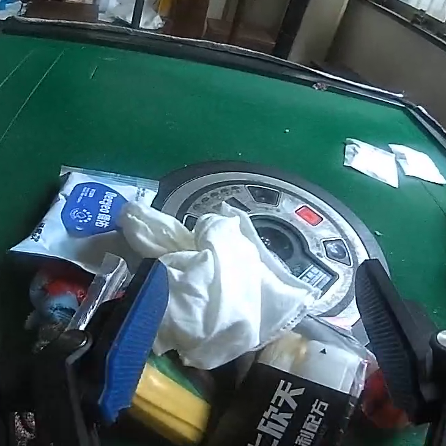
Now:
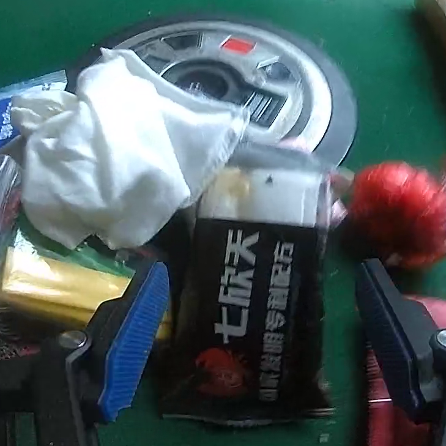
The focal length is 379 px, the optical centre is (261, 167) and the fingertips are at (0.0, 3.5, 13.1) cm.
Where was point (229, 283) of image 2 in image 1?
[269, 417]
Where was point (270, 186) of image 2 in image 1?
[322, 356]
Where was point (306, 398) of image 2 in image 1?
out of view
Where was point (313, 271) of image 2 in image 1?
[337, 427]
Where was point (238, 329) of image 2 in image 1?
out of view
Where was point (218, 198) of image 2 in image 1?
[278, 353]
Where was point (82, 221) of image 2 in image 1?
[176, 339]
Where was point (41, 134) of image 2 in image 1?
[168, 262]
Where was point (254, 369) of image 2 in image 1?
out of view
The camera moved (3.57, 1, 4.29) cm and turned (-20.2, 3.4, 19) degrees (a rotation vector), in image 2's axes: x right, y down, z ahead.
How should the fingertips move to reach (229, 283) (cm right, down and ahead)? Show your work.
In image 1: (269, 417)
Lens distortion: too large to triangulate
Estimated depth ≈ 13.6 cm
Right of the camera = (x - centre x) * depth / focal length = (229 - 261) * 13.6 / 379 = -1.1 cm
Down from the camera = (y - centre y) * depth / focal length = (283 - 167) * 13.6 / 379 = 4.2 cm
Offset = (right, down, depth) - fingertips = (-1.1, 4.2, 13.6) - (0.0, 3.5, 13.1) = (-1.1, 0.7, 0.5) cm
Between the fingers? yes
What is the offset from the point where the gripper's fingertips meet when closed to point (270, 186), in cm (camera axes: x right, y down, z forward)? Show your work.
In image 1: (322, 356)
Lens distortion: too large to triangulate
Estimated depth ≈ 15.3 cm
Right of the camera = (x - centre x) * depth / focal length = (270 - 261) * 15.3 / 379 = 0.4 cm
Down from the camera = (y - centre y) * depth / focal length = (186 - 167) * 15.3 / 379 = 0.8 cm
Offset = (right, down, depth) - fingertips = (0.4, 0.8, 15.3) - (0.0, 3.5, 13.1) = (0.4, -2.7, 2.2) cm
Between the fingers? no
